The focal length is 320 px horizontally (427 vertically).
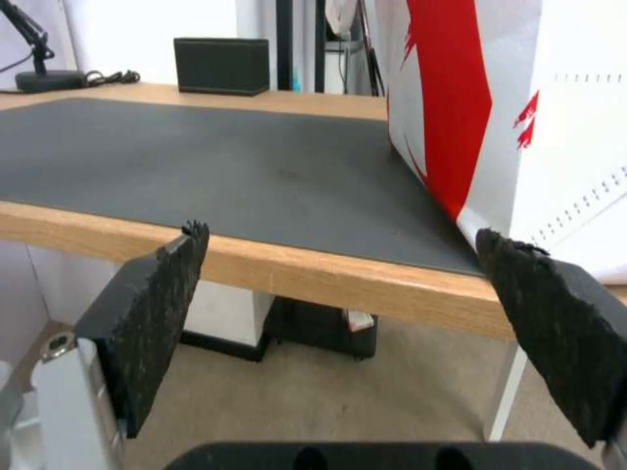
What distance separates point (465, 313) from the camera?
0.190 metres

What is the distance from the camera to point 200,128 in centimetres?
49.4

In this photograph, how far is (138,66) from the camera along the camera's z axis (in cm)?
95.0

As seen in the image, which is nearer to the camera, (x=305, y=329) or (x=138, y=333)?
(x=138, y=333)

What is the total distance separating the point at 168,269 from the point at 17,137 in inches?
20.32

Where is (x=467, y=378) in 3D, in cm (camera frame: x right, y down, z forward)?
(60.4, 42.2, 125.5)

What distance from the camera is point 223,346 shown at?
4.216ft

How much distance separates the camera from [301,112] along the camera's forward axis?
0.618 metres

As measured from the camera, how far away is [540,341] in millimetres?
92

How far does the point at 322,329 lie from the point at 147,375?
1270 millimetres

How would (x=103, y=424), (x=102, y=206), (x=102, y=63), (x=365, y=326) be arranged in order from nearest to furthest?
(x=103, y=424), (x=102, y=206), (x=102, y=63), (x=365, y=326)

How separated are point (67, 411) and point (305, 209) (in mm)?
224

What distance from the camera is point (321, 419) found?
1.103m

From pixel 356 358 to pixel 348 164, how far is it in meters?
1.038

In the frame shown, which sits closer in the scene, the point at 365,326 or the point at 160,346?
the point at 160,346

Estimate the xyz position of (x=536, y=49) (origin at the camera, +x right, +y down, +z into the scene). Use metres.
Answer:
(0.112, -0.071, 0.160)

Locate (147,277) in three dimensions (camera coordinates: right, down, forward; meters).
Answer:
(-0.048, 0.009, 0.091)

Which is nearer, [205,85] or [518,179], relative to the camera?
[518,179]

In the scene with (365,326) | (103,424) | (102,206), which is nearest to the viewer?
(103,424)

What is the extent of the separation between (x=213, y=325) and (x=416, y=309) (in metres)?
1.197

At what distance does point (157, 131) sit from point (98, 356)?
0.465 metres

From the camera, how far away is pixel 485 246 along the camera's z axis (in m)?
0.120

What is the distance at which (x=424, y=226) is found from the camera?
253 mm
